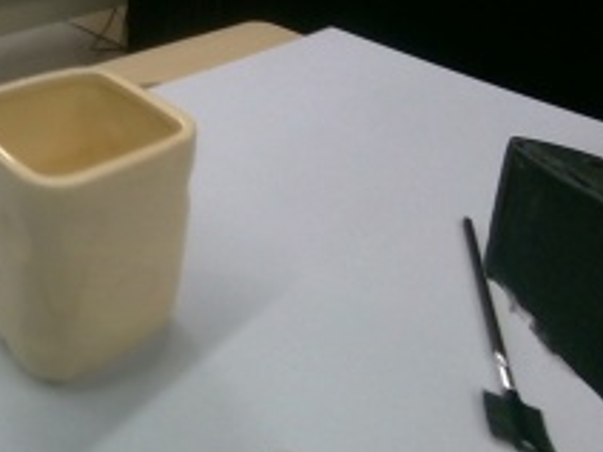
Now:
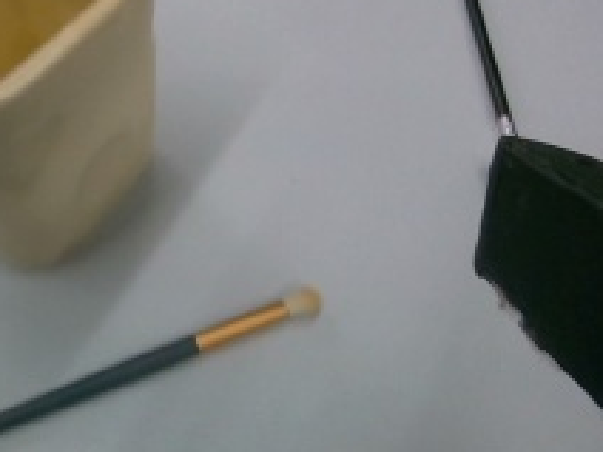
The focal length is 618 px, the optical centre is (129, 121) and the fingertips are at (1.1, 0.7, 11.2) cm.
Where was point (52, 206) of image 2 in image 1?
[84, 302]
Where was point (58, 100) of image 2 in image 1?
[109, 205]
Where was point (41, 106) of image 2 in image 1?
[96, 202]
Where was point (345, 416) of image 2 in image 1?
out of view
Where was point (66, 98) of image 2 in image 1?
[115, 206]
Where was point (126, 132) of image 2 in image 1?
[155, 270]
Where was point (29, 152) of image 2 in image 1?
[78, 234]
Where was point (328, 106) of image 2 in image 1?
[335, 315]
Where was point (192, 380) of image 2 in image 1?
out of view
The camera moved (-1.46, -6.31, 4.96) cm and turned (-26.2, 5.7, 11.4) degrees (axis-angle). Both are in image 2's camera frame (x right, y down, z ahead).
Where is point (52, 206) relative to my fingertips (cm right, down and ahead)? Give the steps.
In image 1: (84, 302)
Lens distortion: small
Corrected for the turn = (84, 302) rotated by (26.2, -5.7, -11.4) degrees = (31, 27)
Disparity in y = 27 - 206 = -179 px
Pixels from centre = 27 - 121 = -94 px
Depth = (focal length · move down - pixels from centre · move ahead) / disparity = (618 · (-6.31) - (-94) · 4.96) / (-179) = (-3899.58 - (-466.24)) / (-179) = -3433.34 / (-179) = 19.2 cm
Right of the camera = (x - centre x) · depth / focal length = (52 - 129) · 19.2 / 618 = -2.4 cm
Down from the camera = (y - centre y) · depth / focal length = (206 - 121) · 19.2 / 618 = 2.6 cm
From the fingertips = (right, down, depth) - fingertips = (-2.4, 2.6, 19.2) - (1.1, 0.7, 11.2) = (-3.5, 1.9, 8.0) cm
Would closing now pinch that exact spot? no
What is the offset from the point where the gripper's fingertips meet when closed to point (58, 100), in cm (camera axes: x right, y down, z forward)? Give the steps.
In image 1: (109, 205)
Lens distortion: small
Corrected for the turn = (109, 205) rotated by (26.2, -5.7, -11.4) degrees = (33, -75)
Disparity in y = -75 - 100 = -175 px
Pixels from centre = -75 - 121 = -196 px
Depth = (focal length · move down - pixels from centre · move ahead) / disparity = (618 · (-6.31) - (-196) · 4.96) / (-175) = (-3899.58 - (-972.16)) / (-175) = -2927.42 / (-175) = 16.7 cm
Right of the camera = (x - centre x) · depth / focal length = (58 - 129) · 16.7 / 618 = -1.9 cm
Down from the camera = (y - centre y) · depth / focal length = (100 - 121) · 16.7 / 618 = -0.6 cm
From the fingertips = (right, down, depth) - fingertips = (-1.9, -0.6, 16.7) - (1.1, 0.7, 11.2) = (-3.0, -1.3, 5.5) cm
Would closing now pinch that exact spot? no
